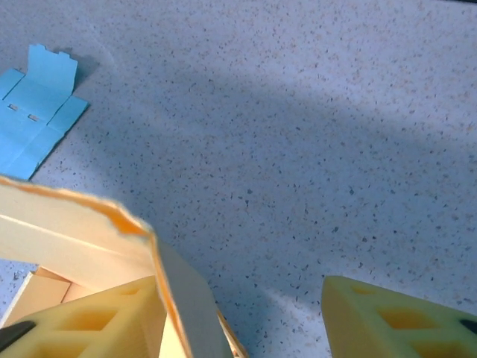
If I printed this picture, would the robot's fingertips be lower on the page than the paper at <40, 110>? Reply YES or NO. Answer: YES.
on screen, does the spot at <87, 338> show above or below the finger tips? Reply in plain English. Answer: The spot at <87, 338> appears below the finger tips in the camera image.
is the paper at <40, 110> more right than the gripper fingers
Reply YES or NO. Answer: NO
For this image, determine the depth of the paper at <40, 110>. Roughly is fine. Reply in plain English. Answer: Maybe 34 cm.
